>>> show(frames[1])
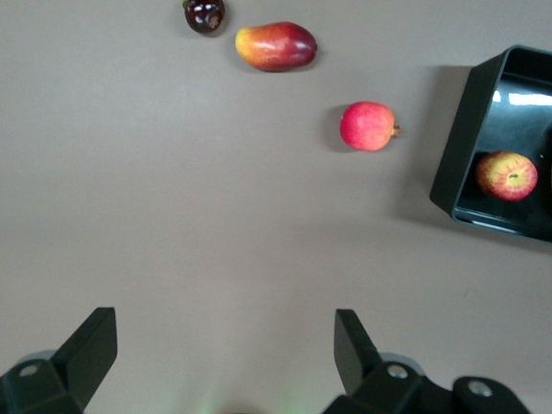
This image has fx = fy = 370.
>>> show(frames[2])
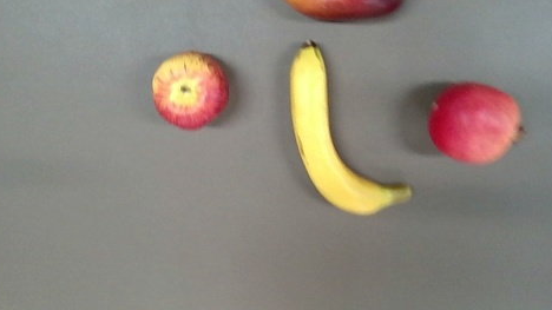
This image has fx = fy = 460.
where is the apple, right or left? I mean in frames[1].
right
